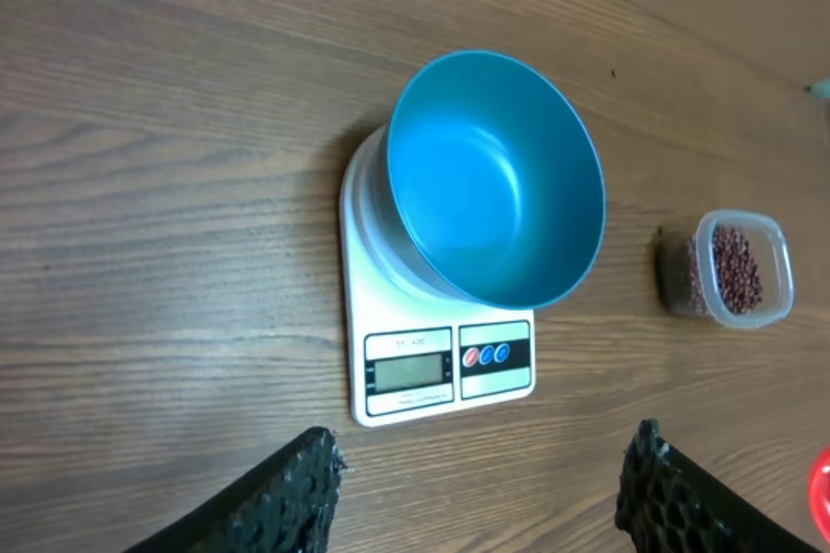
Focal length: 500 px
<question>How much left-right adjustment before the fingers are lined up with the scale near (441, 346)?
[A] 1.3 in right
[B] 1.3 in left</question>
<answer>B</answer>
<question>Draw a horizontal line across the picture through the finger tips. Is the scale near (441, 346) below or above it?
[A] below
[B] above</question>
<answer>B</answer>
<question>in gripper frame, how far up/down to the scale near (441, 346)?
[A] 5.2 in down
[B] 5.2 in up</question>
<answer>A</answer>
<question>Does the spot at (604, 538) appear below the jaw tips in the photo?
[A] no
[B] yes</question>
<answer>B</answer>
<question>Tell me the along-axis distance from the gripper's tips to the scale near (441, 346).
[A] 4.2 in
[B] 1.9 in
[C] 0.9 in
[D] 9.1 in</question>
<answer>D</answer>
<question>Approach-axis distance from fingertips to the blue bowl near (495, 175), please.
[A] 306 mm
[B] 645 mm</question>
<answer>A</answer>
